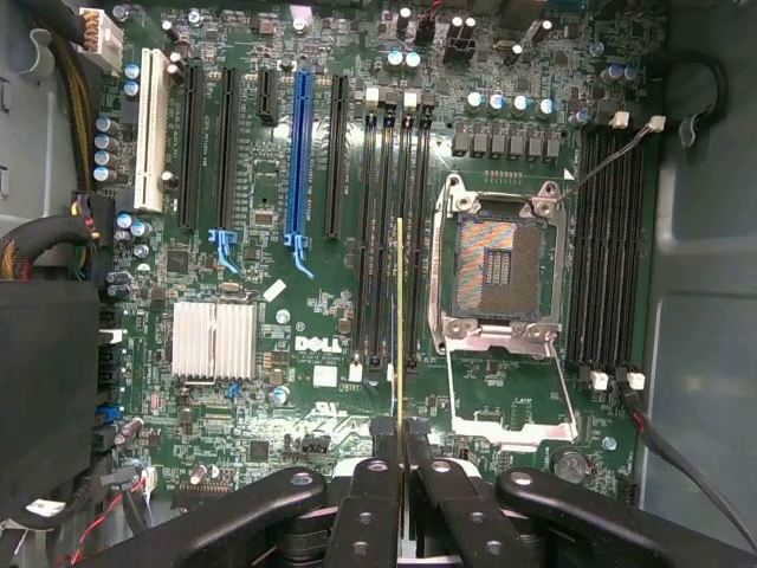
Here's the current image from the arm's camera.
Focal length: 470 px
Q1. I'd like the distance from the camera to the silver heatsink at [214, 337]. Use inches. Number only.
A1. 10.3

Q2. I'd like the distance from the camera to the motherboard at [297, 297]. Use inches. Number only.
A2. 10.5

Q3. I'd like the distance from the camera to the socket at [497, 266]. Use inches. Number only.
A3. 10.6

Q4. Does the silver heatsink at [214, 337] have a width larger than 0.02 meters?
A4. Yes

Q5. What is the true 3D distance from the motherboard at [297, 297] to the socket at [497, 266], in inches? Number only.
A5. 4.6

